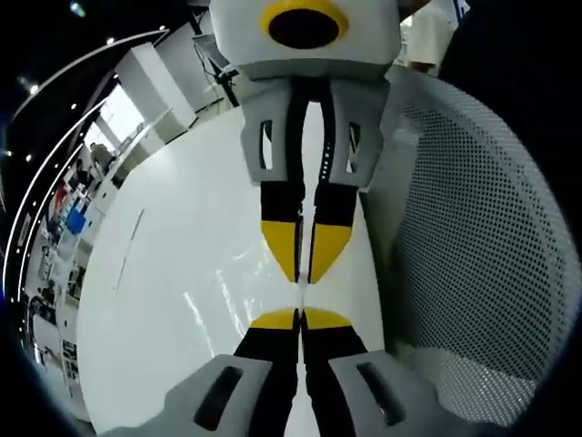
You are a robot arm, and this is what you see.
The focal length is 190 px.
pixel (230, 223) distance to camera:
29.6 centimetres
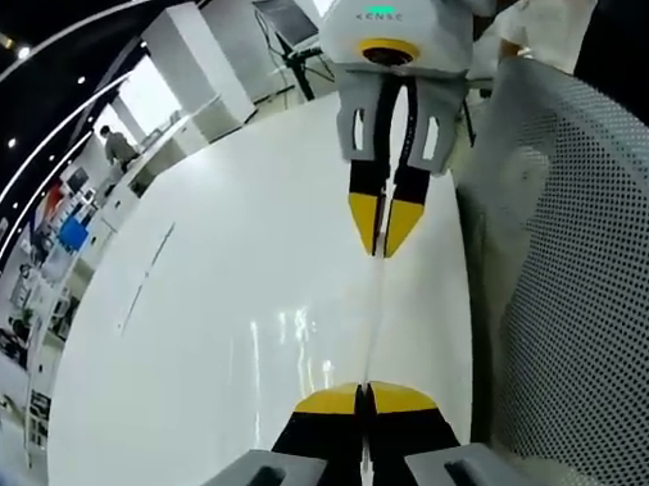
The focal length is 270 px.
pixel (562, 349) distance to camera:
10.8 centimetres
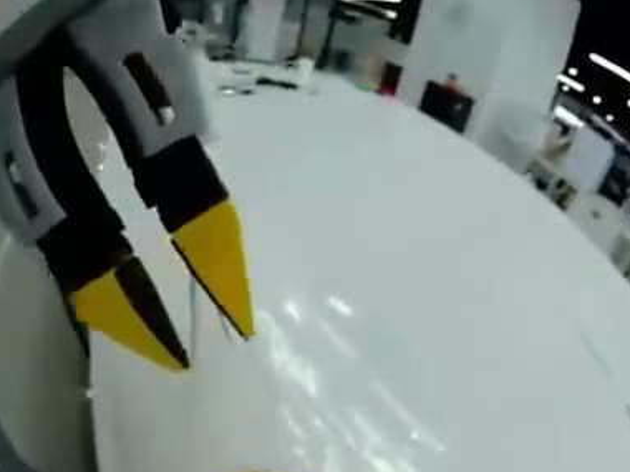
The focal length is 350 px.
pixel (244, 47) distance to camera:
454.8 centimetres
